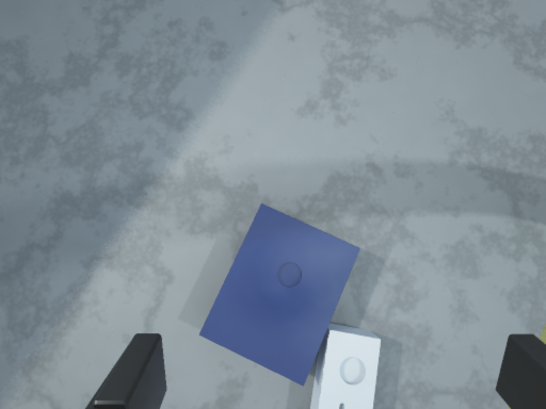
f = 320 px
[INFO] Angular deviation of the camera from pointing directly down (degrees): 10 deg
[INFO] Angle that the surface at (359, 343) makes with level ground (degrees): 0 deg
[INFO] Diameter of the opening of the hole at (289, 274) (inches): 1 inch
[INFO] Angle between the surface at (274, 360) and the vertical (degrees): 90 deg
